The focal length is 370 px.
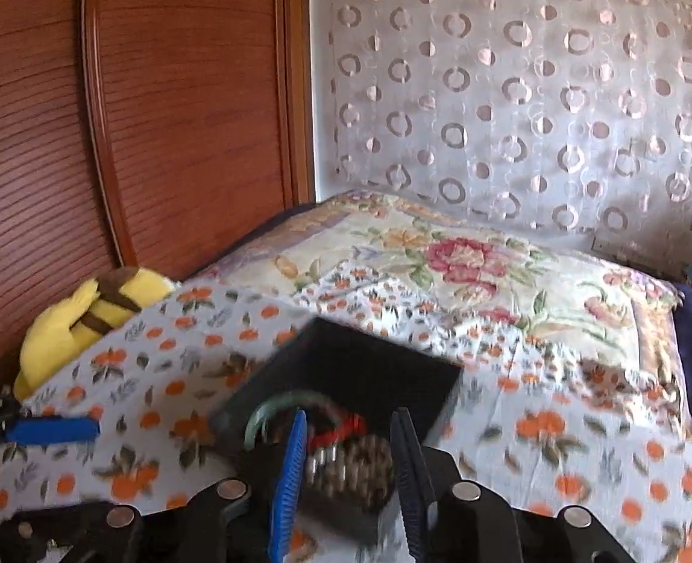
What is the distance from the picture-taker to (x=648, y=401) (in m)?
0.514

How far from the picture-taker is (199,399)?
11.59 inches

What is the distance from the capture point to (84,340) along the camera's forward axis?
0.491m

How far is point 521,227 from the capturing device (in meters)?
1.899

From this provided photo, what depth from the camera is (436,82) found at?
1.772 meters

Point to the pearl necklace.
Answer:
[351,473]

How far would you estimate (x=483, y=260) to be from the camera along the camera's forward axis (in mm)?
1088

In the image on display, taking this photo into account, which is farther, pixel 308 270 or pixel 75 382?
pixel 308 270

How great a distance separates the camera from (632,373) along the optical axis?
1.857 ft

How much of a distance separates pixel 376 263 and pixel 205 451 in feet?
2.840

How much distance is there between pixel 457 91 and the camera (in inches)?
68.48

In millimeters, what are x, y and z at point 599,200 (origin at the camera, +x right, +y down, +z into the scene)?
(1318, -471, 1591)

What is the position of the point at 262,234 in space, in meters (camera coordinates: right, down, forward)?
(-0.273, -0.158, 1.198)

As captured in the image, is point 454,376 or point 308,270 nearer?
point 454,376

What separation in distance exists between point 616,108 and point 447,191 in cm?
109.3

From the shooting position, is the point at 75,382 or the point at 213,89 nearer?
the point at 75,382

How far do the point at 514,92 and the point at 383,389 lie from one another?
1887mm

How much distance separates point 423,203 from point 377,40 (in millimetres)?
1025
